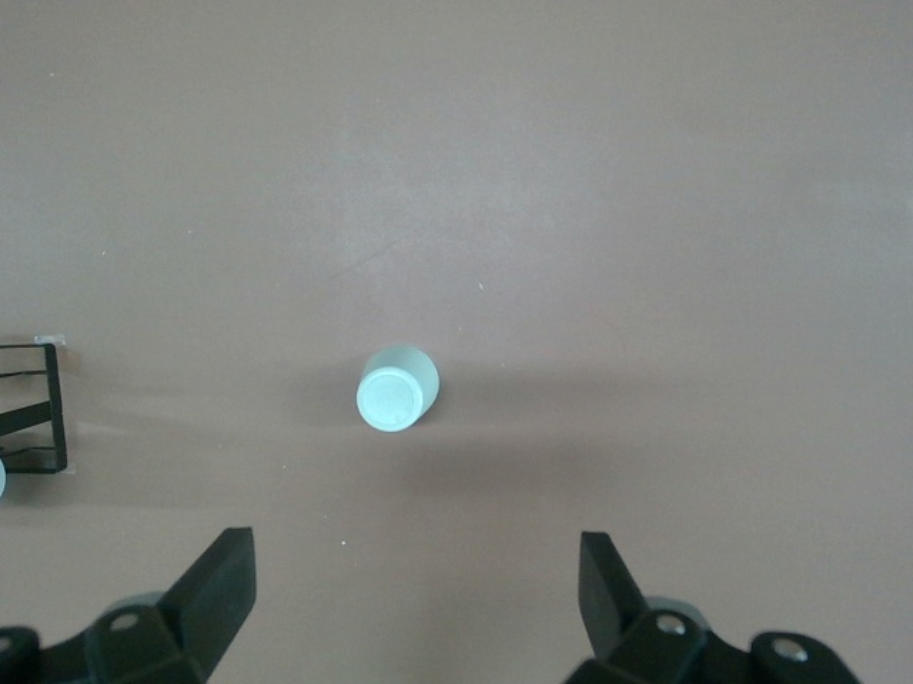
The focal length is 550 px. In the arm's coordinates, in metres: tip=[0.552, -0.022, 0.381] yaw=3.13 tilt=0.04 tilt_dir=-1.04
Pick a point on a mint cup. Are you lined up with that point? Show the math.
Mint cup: pixel (395, 392)
Where the gripper would land: (453, 372)
Gap right in the image ≈ -0.047 m
Gap up in the image ≈ -0.006 m
Image right, in the arm's axes = (cos(yaw), sin(yaw)) = (cos(3.13), sin(3.13)) = (-1.000, 0.012)
Image up, in the arm's axes = (-sin(yaw), cos(yaw)) = (-0.012, -1.000)
Move = gap right · image right + gap up · image up = -0.047 · (-1.000, 0.012) + (-0.006) · (-0.012, -1.000) = (0.047, 0.005) m
Goal = tip + move = (0.552, -0.022) + (0.047, 0.005) = (0.599, -0.017) m
Length of the move = √(0.047² + 0.005²) = 0.047 m
Lined up (within 0.02 m)? 0.047 ≥ 0.02, so no
